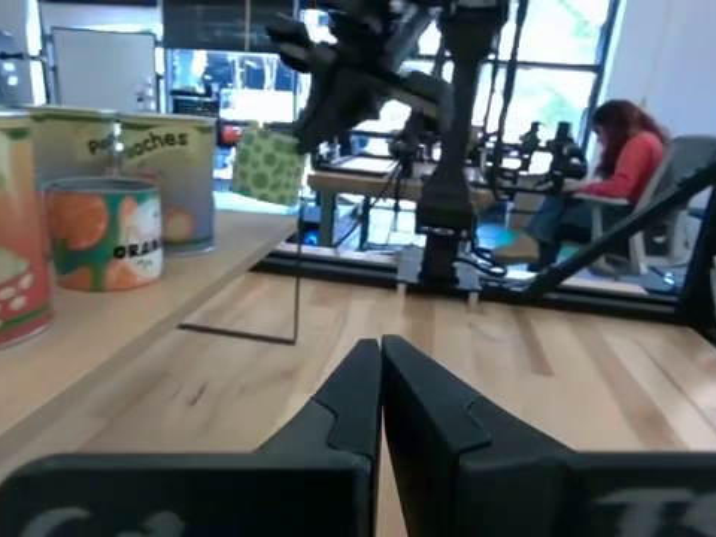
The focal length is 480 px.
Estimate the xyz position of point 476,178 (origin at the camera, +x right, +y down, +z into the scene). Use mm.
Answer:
(558, -428, 2326)

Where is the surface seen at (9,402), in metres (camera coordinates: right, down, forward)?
(-0.128, 0.049, 0.168)

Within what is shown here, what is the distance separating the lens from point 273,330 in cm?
58.2

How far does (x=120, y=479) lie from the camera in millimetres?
35

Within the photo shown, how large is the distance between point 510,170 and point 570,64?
1995 mm

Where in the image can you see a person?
(627, 149)

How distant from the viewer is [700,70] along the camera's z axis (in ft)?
11.584

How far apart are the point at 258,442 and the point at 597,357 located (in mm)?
425

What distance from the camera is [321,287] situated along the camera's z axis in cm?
74.4

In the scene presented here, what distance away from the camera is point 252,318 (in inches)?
24.01

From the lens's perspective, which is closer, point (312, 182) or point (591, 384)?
point (591, 384)

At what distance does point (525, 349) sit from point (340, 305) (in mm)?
246

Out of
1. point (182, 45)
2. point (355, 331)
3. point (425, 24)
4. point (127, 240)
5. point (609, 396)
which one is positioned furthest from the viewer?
point (182, 45)

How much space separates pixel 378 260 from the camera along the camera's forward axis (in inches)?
32.72

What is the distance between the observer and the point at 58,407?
17.5 cm

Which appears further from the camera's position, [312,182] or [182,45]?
[182,45]

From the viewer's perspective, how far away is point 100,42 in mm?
4357

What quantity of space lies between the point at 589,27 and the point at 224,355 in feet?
13.751
